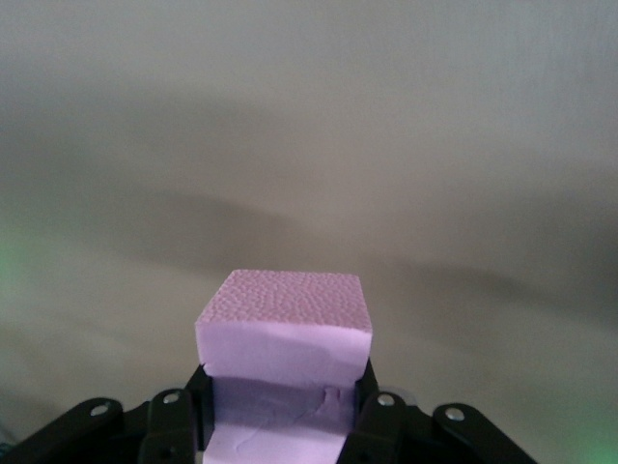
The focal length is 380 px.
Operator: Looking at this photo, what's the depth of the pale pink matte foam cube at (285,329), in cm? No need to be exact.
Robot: 13 centimeters.
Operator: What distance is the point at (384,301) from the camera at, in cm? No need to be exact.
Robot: 33 centimeters.
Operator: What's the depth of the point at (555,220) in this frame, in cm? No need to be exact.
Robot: 28 centimeters.
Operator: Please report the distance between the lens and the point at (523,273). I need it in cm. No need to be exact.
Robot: 30 centimeters.
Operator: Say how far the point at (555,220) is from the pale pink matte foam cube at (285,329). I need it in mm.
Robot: 250 millimeters.
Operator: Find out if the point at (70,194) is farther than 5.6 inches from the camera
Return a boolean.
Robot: True
